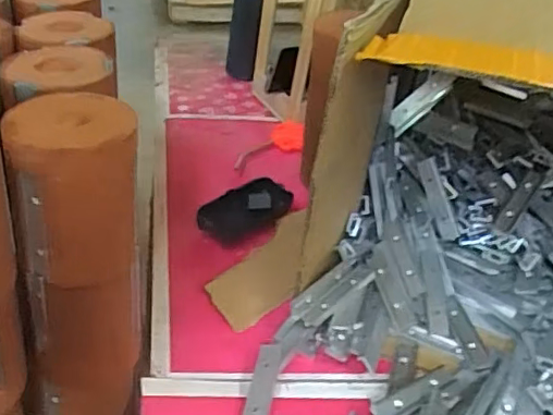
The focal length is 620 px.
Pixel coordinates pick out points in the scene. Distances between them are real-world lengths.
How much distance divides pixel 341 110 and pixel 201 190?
26.8cm

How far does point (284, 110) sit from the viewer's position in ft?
2.797

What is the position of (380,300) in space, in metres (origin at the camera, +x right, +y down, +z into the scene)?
(0.094, 0.083, 0.583)

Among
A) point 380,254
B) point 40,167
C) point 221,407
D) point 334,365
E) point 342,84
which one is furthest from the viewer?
point 380,254

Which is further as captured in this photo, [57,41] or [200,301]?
[200,301]

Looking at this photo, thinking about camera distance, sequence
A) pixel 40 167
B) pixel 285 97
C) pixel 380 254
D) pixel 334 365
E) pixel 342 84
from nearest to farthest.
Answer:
pixel 40 167
pixel 342 84
pixel 334 365
pixel 380 254
pixel 285 97

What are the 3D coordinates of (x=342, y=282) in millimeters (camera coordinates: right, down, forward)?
(58, 67, 568)

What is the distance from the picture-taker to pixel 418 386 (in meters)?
0.507

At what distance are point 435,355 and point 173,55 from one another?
67.7 centimetres

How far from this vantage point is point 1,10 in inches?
19.82

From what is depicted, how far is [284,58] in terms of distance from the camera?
801 mm

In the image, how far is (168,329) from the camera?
53.5 cm

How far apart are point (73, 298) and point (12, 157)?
10.4 cm

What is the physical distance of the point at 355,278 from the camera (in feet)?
1.888

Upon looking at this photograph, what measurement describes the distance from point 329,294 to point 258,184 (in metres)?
0.171

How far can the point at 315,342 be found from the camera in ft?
1.789

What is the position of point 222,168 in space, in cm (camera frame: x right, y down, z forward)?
(-6.4, -4.6, 72.3)

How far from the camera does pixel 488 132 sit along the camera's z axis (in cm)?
68.5

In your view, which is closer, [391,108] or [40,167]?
[40,167]

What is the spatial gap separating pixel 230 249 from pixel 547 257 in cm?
29.4

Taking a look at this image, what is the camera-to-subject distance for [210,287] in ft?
1.875

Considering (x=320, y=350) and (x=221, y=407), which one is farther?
(x=320, y=350)

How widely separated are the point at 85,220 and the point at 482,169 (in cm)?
45.0
